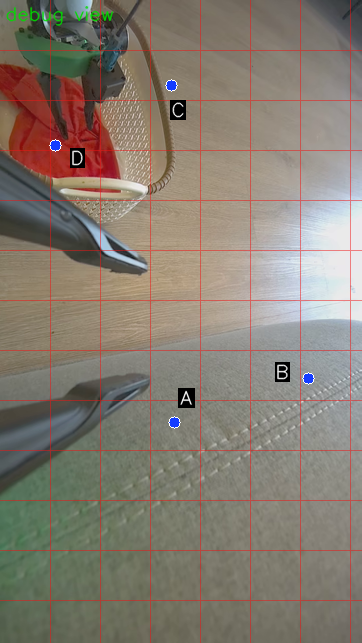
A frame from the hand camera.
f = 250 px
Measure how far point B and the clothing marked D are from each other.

46.6 cm.

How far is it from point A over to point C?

74.2 cm.

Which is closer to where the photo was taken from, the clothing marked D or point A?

Point A.

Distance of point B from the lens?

17.0 cm.

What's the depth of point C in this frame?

56.3 cm.

